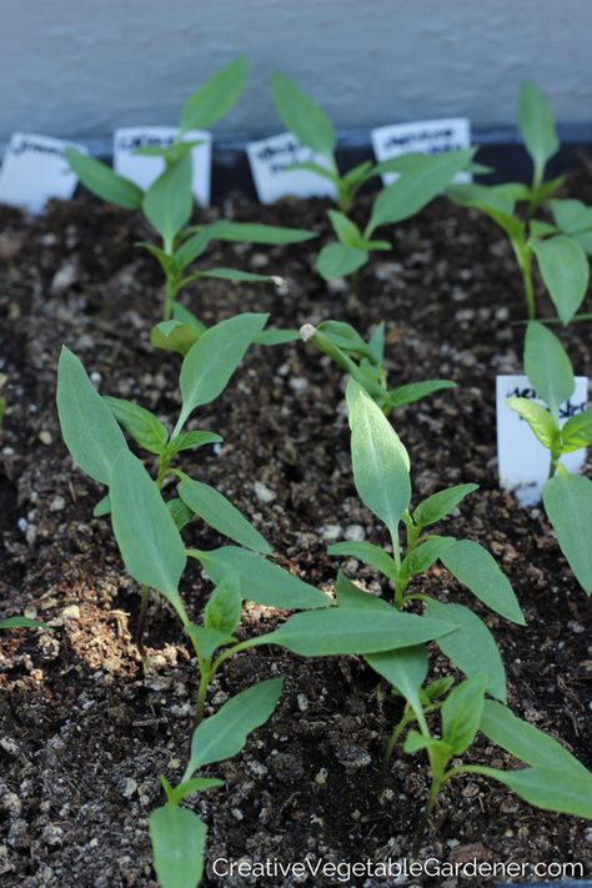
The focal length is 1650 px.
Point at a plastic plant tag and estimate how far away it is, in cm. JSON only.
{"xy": [525, 444], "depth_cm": 39.7}
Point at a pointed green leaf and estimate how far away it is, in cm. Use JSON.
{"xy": [146, 530], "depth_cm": 33.0}
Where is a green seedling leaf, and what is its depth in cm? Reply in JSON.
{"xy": [355, 631], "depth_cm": 31.7}
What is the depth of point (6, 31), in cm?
46.3
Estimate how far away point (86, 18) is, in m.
0.461
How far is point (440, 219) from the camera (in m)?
0.487
